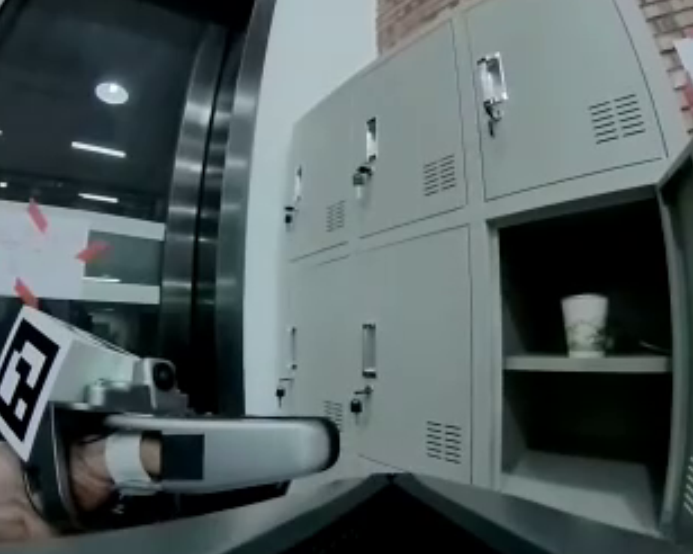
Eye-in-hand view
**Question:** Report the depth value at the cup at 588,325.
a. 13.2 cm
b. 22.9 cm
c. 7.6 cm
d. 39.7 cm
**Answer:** d

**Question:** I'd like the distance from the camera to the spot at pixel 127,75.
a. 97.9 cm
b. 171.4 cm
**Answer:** a

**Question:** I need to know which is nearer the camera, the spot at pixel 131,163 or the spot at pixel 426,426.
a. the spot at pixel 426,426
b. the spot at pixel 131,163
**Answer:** a

